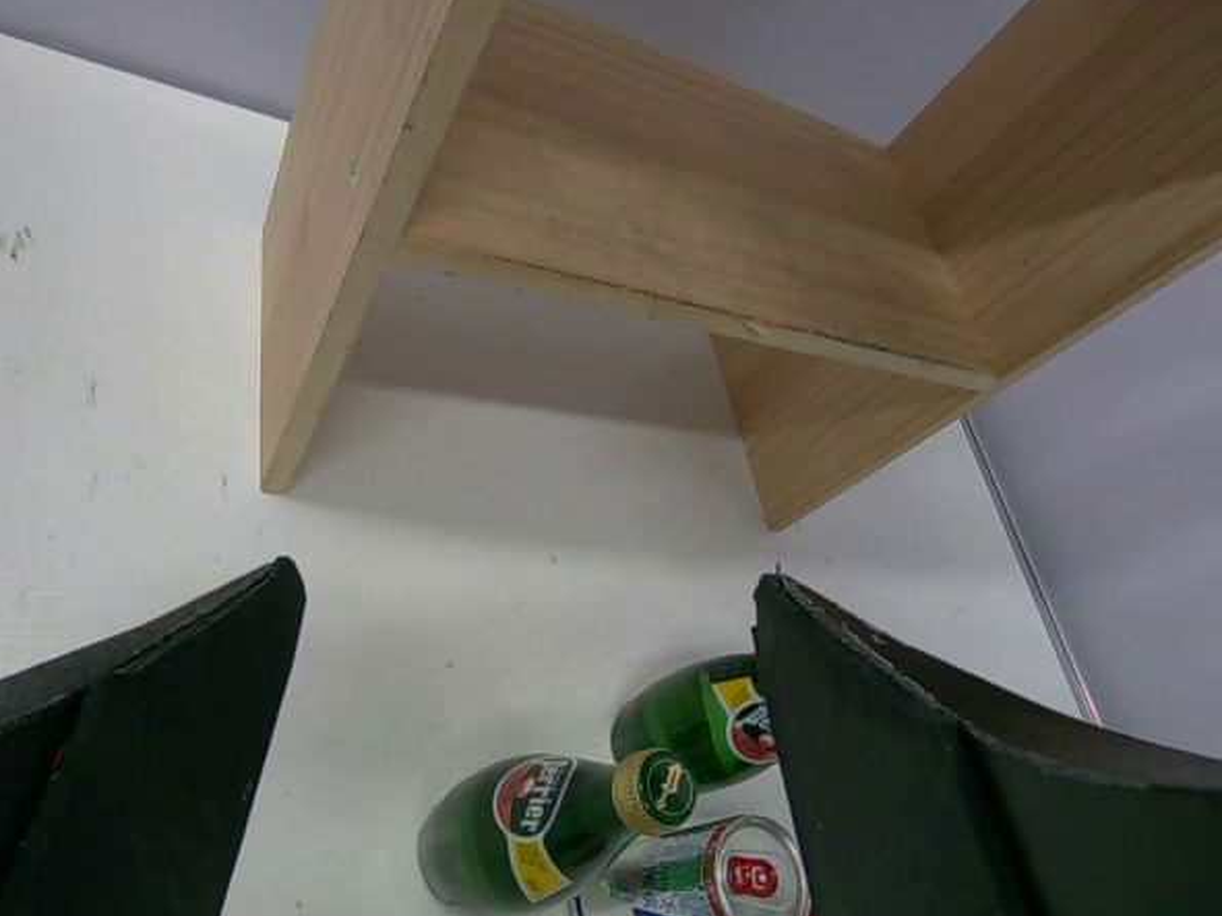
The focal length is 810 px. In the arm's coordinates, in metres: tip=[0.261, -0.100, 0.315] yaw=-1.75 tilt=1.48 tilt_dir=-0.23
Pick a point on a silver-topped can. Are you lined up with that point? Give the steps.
Silver-topped can: at (722, 883)
Going straight down, the gripper lands at: (240, 844)
Error right in the picture ≈ 0.177 m
Error up in the picture ≈ -0.017 m
Picture right, in the arm's axes = (cos(yaw), sin(yaw)) = (cos(-1.75), sin(-1.75)) = (-0.178, -0.984)
Picture up, in the arm's axes = (-sin(yaw), cos(yaw)) = (0.984, -0.178)
Move = error right × picture right + error up × picture up = 0.177 × (-0.178, -0.984) + (-0.017) × (0.984, -0.178) = (-0.048, -0.171) m
Goal = tip + move = (0.261, -0.100) + (-0.048, -0.171) = (0.213, -0.271) m
Length of the move = √((-0.048)² + (-0.171)²) = 0.178 m
Lined up (within 0.02 m)? 0.178 ≥ 0.02, so no
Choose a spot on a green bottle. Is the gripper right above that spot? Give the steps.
Green bottle: at (515, 838)
Going straight down, the gripper lands at: (240, 844)
Error right in the picture ≈ 0.091 m
Error up in the picture ≈ -0.004 m
Picture right, in the arm's axes = (cos(yaw), sin(yaw)) = (cos(-1.75), sin(-1.75)) = (-0.178, -0.984)
Picture up, in the arm's axes = (-sin(yaw), cos(yaw)) = (0.984, -0.178)
Move = error right × picture right + error up × picture up = 0.091 × (-0.178, -0.984) + (-0.004) × (0.984, -0.178) = (-0.020, -0.089) m
Goal = tip + move = (0.261, -0.100) + (-0.020, -0.089) = (0.241, -0.189) m
Length of the move = √((-0.020)² + (-0.089)²) = 0.091 m
Lined up (within 0.02 m)? 0.091 ≥ 0.02, so no
